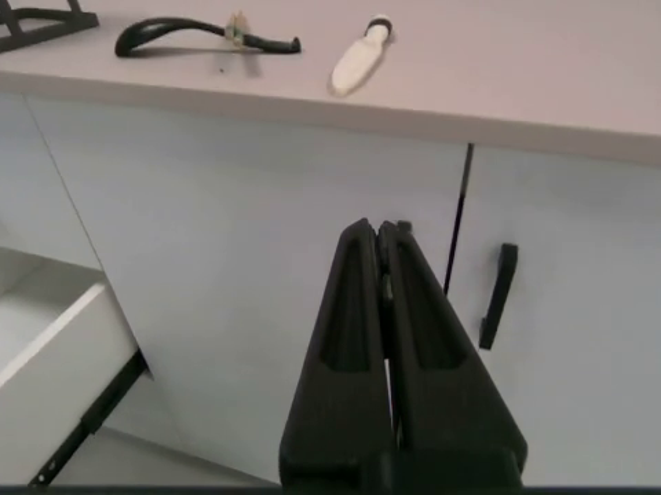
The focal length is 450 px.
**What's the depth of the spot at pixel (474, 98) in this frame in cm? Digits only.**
29.8

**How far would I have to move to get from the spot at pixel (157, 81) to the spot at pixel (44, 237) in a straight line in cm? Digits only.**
30.7

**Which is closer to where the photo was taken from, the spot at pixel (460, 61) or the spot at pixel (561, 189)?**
spot at pixel (561, 189)

